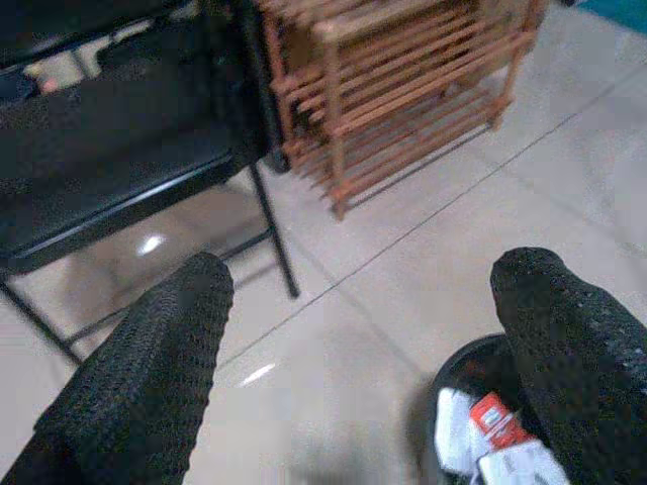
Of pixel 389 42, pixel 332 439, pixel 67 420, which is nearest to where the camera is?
pixel 67 420

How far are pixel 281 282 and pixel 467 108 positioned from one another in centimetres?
72.2

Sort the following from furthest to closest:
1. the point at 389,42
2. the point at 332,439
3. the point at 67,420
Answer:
the point at 389,42, the point at 332,439, the point at 67,420

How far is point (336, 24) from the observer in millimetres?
620

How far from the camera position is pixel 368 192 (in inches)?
39.81

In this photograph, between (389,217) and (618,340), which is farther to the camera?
(389,217)

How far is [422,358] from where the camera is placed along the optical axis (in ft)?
2.531

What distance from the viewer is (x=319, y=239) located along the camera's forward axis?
0.931m

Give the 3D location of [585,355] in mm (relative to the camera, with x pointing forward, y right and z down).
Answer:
(66, 42, 18)

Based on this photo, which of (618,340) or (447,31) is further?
(447,31)

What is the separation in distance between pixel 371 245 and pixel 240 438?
1.525 ft

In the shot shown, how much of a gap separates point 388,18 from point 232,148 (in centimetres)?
33.4

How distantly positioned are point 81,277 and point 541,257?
3.202ft

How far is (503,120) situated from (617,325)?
1219 mm

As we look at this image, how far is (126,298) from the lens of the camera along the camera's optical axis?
850 mm

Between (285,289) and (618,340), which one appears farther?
(285,289)

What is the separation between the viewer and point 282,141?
101.9 cm

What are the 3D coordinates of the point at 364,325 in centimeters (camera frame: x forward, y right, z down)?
(81.3, 7.5, 16.6)

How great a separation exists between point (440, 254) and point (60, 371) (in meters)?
0.782

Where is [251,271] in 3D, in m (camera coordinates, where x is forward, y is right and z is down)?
(0.889, -0.162, 0.064)

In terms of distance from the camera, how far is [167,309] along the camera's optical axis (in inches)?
2.84

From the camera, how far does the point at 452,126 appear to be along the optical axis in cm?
102.6

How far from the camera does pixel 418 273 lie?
87.4cm
